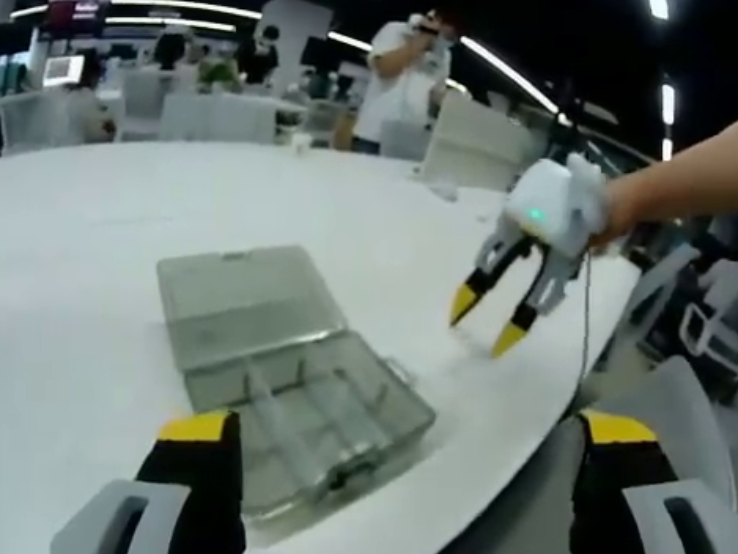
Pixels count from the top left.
### Depth to the spot at <287, 24>, please.
From the look of it, the spot at <287, 24> is 3.67 m from the camera.

### Depth to the standing person @ <395, 74>, please.
From the look of it, the standing person @ <395, 74> is 1.33 m from the camera.

### Depth to the spot at <387, 167>, please.
From the look of it, the spot at <387, 167> is 1.32 m from the camera.

### Depth to the spot at <369, 164>, please.
From the look of it, the spot at <369, 164> is 1.28 m from the camera.

### Depth to the spot at <195, 361>, please.
From the look of it, the spot at <195, 361> is 0.24 m from the camera.

### Depth to the spot at <534, 465>, please.
From the look of it, the spot at <534, 465> is 0.28 m from the camera.

### Is the spot at <666, 315> out past 1 m from the camera?
Yes

### how far away is the standing person @ <395, 74> from the spot at <534, 465>
The distance separating the spot at <534, 465> and the standing person @ <395, 74> is roughly 1.55 m.

